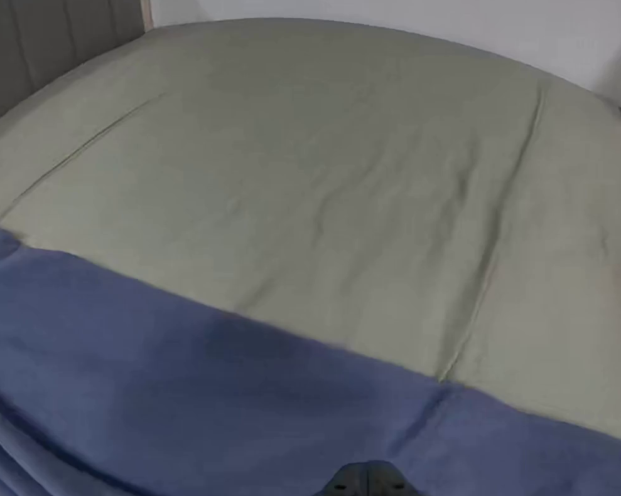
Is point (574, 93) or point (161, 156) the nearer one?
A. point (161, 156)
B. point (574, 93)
A

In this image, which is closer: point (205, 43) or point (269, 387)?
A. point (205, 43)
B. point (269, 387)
B

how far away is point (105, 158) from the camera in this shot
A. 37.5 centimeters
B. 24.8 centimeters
A

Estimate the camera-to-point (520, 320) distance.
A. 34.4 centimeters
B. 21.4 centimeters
B

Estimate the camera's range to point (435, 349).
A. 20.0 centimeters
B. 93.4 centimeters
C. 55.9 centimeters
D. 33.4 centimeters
A

